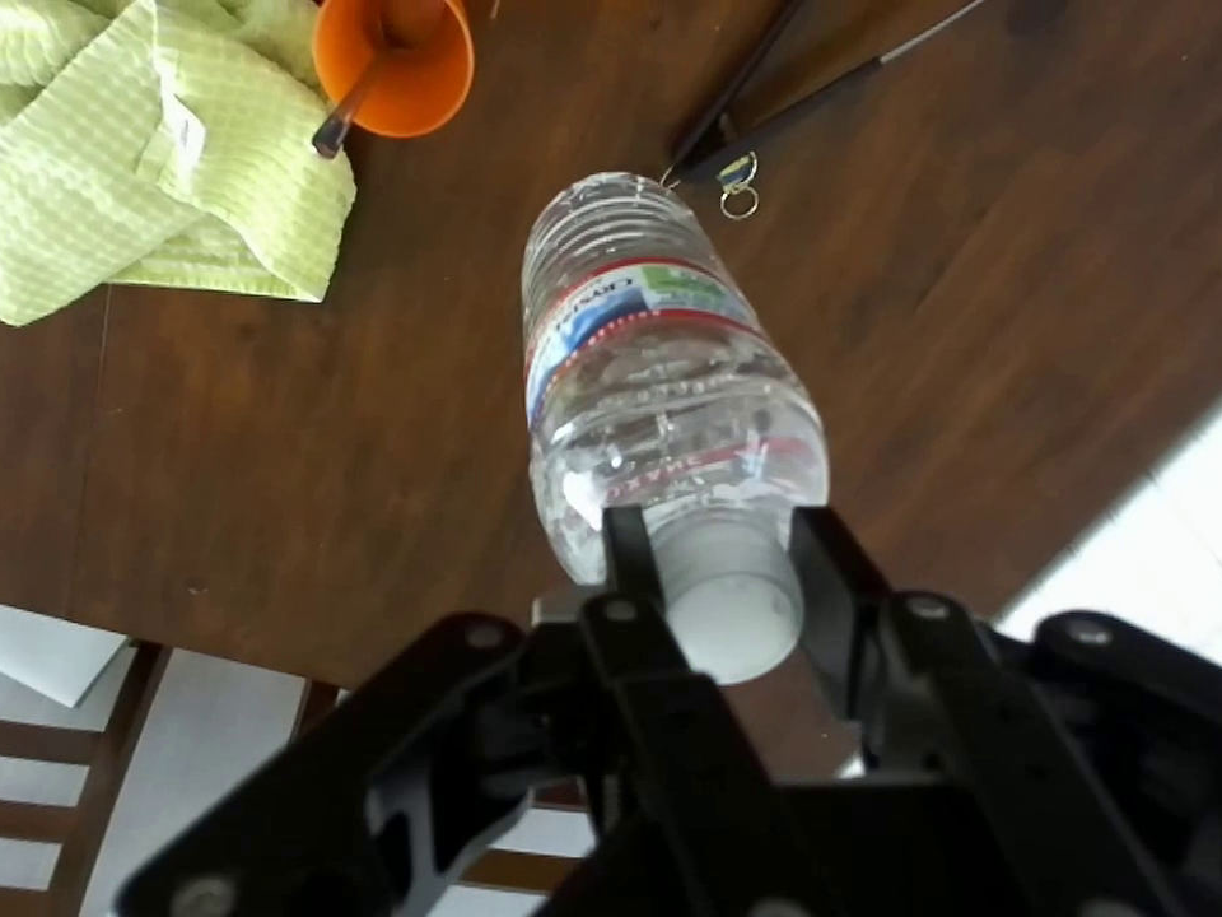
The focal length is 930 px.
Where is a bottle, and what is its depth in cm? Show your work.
Location: (661, 343)
Opposite edges: (537, 513), (782, 356)
Size in pixels = √((782 - 537)² + (513 - 356)²) = 291 px
Real size ≈ 6.2 cm
Depth = focal length × real size / size in pixels = 930 × 6.2 / 291 = 19.8 cm
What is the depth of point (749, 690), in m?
0.88
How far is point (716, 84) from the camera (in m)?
0.54
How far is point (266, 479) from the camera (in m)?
0.69
